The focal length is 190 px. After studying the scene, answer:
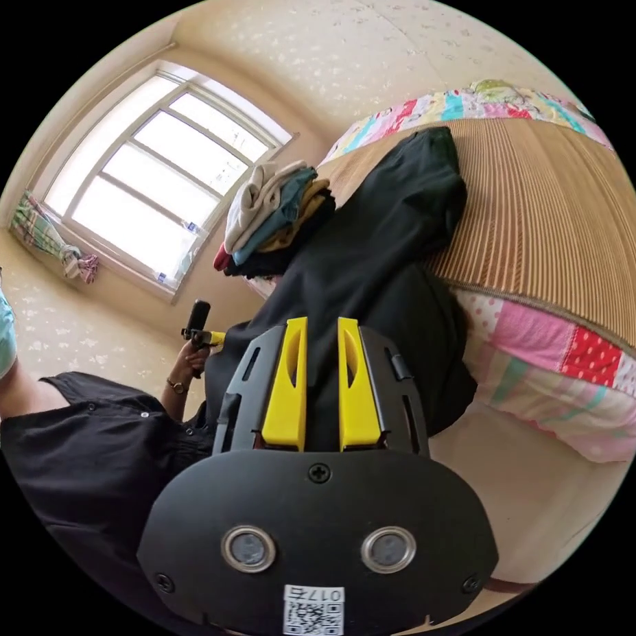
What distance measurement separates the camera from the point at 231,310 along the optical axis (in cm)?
146.7

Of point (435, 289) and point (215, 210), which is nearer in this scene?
point (435, 289)

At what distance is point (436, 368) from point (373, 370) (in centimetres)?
16.2

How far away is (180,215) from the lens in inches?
47.92

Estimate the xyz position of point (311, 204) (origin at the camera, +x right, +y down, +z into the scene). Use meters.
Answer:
(-0.021, -0.347, 0.533)

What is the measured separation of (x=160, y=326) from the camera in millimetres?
1195

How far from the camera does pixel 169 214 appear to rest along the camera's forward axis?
1.16 metres

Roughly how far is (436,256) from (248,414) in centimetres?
35.1

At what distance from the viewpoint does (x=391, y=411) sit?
0.06 metres

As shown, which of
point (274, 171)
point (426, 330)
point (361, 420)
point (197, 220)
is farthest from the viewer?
point (197, 220)

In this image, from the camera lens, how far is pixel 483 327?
0.702 feet

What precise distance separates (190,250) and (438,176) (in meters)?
1.64

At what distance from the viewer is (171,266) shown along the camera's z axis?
1.27 meters

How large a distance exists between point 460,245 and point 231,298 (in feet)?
4.96

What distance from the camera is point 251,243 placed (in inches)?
20.79

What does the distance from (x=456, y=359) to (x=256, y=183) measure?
1.931 feet

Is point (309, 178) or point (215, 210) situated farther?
point (215, 210)

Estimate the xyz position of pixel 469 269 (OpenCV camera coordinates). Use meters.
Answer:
(0.234, -0.077, 0.237)

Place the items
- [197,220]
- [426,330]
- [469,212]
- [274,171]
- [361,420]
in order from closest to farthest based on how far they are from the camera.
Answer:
[361,420], [426,330], [469,212], [274,171], [197,220]

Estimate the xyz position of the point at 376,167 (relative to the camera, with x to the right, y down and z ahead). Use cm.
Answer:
(20.3, -53.3, 54.0)

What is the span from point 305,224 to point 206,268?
115.0 cm

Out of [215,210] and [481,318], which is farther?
[215,210]

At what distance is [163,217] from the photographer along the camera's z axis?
1140 mm
